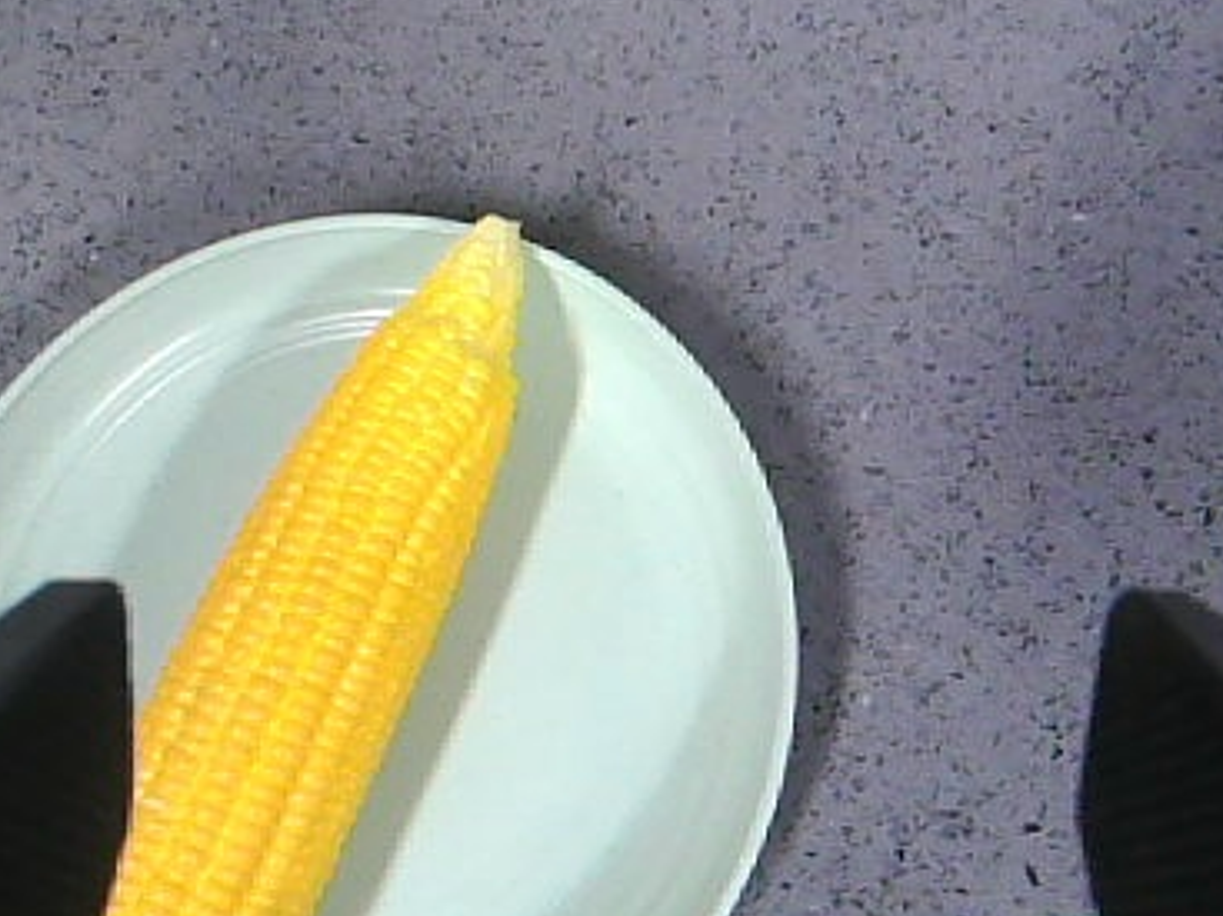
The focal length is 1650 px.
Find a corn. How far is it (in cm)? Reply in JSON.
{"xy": [271, 714], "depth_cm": 31.8}
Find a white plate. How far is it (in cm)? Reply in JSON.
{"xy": [551, 847], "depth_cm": 34.4}
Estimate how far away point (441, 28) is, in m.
0.43
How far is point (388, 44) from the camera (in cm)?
43.1
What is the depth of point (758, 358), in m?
0.39
